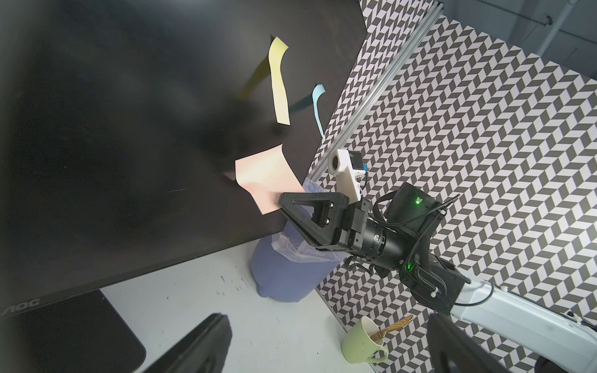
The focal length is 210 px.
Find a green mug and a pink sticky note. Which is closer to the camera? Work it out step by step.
Green mug: pixel (359, 347), depth ≈ 55.9 cm
Pink sticky note: pixel (266, 176), depth ≈ 27.4 cm
Compare the depths: 27.4 < 55.9
Closer to the camera: pink sticky note
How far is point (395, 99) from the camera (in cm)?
71.6
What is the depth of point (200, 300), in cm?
43.9
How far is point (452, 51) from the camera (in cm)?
64.4
